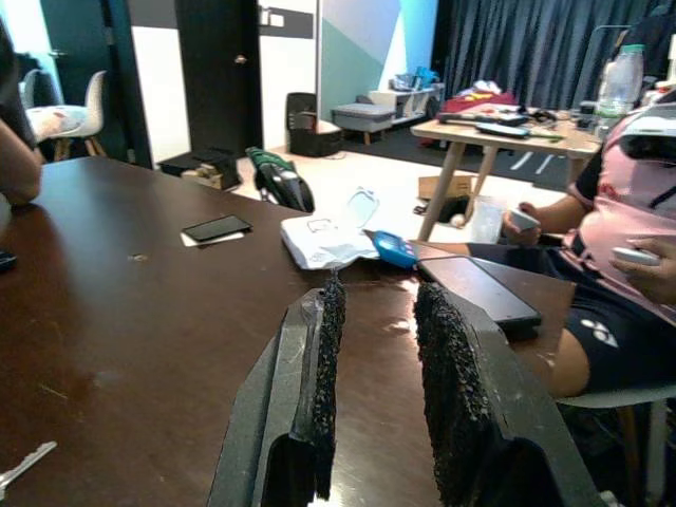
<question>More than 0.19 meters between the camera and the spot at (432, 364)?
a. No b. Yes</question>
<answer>a</answer>
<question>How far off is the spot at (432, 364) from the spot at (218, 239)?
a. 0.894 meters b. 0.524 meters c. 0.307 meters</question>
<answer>b</answer>
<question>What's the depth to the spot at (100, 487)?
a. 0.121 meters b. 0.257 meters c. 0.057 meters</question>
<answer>b</answer>
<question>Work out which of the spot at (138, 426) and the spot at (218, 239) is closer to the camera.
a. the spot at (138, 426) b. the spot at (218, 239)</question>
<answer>a</answer>
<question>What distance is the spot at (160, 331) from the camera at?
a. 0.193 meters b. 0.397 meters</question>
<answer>b</answer>
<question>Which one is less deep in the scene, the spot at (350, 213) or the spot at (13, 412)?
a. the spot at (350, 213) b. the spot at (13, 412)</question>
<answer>b</answer>
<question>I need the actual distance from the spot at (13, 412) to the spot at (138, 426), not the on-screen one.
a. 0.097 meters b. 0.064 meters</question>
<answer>a</answer>
